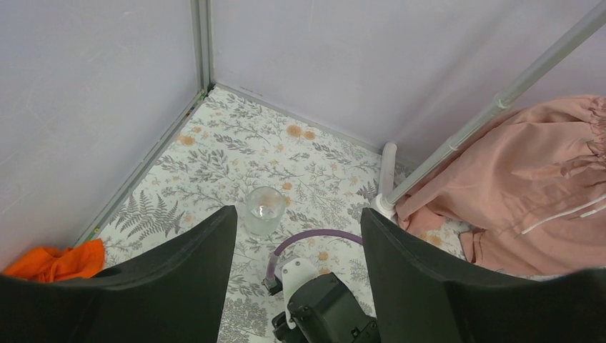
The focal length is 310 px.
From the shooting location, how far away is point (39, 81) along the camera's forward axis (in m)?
0.381

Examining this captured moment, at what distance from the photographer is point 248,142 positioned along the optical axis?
73.1 cm

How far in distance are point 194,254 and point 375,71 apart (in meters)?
0.637

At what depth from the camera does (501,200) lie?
1.917 feet

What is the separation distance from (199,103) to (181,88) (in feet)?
0.179

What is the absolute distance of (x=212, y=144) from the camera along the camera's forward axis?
0.707m

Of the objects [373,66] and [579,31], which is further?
[373,66]

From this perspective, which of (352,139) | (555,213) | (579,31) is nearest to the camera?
(579,31)

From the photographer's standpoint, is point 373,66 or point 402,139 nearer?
point 373,66

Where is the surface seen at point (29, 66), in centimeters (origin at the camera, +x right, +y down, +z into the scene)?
(-32.7, -12.9, 36.2)

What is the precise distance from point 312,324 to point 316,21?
54.6cm

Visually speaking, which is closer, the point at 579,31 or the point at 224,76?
the point at 579,31

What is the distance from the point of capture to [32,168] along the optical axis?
421 mm

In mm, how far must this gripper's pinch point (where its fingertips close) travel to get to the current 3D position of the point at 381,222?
44

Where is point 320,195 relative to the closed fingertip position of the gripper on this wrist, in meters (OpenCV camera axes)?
(0.038, 0.028, 0.549)

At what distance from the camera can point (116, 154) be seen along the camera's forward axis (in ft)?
1.913

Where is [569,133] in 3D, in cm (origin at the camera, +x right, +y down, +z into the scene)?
(35.1, -5.5, 40.1)

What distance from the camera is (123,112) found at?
0.560 meters

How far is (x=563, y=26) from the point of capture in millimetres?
484

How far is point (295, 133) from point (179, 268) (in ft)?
2.327

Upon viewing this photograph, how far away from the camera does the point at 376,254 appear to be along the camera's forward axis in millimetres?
118

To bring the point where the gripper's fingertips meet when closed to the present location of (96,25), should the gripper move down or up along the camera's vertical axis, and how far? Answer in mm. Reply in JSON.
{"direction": "up", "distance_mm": 230}

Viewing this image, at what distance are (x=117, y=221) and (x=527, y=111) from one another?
69.4 cm

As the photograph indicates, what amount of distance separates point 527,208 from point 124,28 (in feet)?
2.552

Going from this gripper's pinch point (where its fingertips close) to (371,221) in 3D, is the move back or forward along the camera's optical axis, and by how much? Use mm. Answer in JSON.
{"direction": "back", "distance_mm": 21}

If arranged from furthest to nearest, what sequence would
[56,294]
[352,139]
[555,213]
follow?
1. [352,139]
2. [555,213]
3. [56,294]

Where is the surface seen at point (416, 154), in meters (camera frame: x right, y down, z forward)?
(0.293, -0.053, 0.803)
